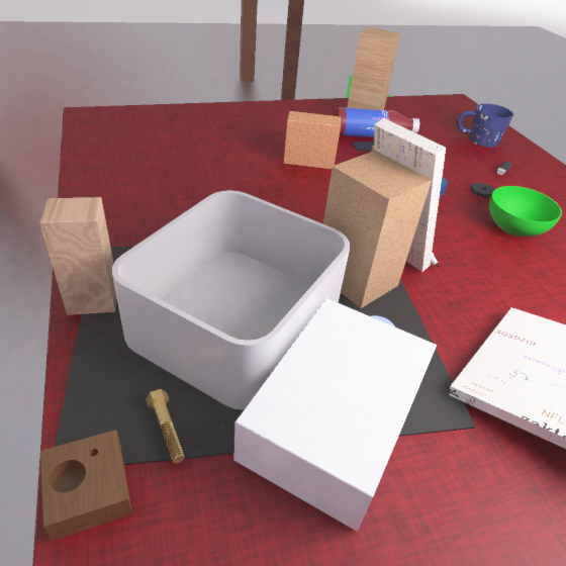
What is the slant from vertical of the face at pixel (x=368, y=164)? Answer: Around 90 deg
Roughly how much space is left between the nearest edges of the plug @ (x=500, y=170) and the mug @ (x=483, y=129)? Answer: Around 0.082 m
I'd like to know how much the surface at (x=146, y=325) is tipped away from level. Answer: Around 90 deg
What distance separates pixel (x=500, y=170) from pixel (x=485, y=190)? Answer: Around 0.093 m
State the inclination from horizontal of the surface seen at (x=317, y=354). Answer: Around 0 deg
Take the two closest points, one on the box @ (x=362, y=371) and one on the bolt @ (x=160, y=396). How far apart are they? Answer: Around 0.045 m
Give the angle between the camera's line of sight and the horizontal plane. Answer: Around 41 deg
